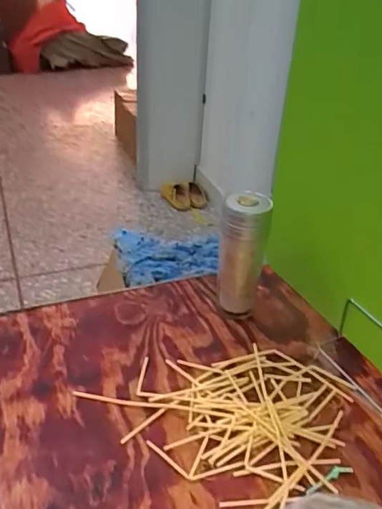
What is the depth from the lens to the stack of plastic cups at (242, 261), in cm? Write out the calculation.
Edge pixels: (250, 190), (230, 315)
Physical span across the line of sight ≈ 18.0 cm
Span in the image = √((250 − 230)² + (315 − 190)²) = 127 px
Focal length ≈ 500 px
Distance from the camera = focal length × physical span ÷ span in the image = 500 × 18.0 ÷ 127 = 70.9 cm
